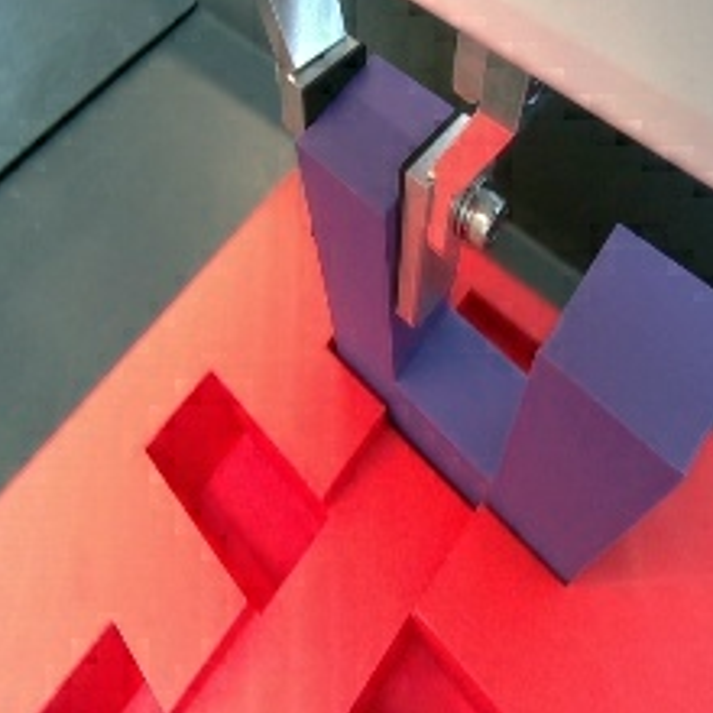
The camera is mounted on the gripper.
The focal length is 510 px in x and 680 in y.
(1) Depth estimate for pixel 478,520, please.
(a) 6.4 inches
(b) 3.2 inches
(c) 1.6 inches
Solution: a
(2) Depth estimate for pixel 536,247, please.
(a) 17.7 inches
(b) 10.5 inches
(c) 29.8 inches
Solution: b
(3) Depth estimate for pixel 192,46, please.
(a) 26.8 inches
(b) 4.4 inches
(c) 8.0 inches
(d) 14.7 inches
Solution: d
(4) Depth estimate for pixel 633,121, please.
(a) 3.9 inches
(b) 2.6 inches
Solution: b
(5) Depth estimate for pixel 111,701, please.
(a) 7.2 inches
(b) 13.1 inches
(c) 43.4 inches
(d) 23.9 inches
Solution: a
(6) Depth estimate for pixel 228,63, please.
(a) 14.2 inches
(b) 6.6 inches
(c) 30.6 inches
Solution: a
